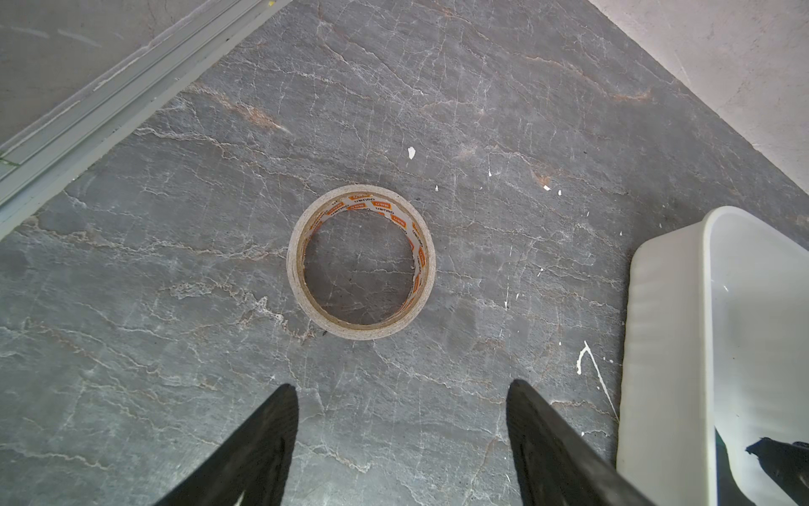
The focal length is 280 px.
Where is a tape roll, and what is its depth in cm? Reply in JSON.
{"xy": [355, 197], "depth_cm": 18.9}
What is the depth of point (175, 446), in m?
0.15
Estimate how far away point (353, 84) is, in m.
0.23
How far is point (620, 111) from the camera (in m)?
0.32
